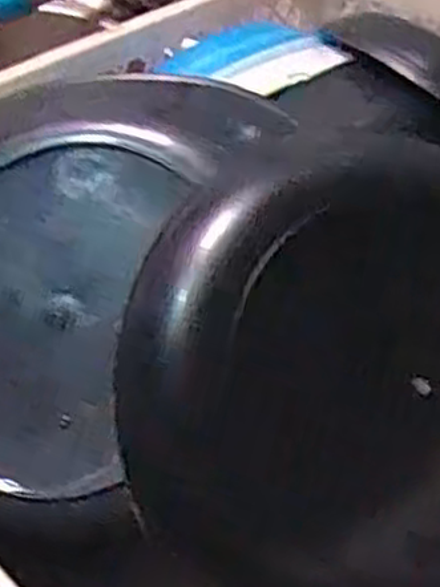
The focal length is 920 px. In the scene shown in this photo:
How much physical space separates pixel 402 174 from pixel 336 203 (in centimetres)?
3.0

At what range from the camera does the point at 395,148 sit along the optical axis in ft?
1.322

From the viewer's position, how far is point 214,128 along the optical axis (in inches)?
16.18

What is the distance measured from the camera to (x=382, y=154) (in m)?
0.400

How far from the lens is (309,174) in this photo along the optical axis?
0.398 m

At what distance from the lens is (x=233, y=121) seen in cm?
41.1

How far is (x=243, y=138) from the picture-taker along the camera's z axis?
1.335 ft

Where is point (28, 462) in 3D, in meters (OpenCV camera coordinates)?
(-0.077, 0.068, 0.372)

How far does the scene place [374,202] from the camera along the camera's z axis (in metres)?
0.393

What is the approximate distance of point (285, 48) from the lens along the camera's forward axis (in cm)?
50.8

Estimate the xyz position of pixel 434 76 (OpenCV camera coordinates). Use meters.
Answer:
(0.106, -0.108, 0.458)

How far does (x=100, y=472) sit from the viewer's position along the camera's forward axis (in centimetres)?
36.9

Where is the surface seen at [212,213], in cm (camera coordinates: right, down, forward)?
(-0.4, -3.5, 40.2)
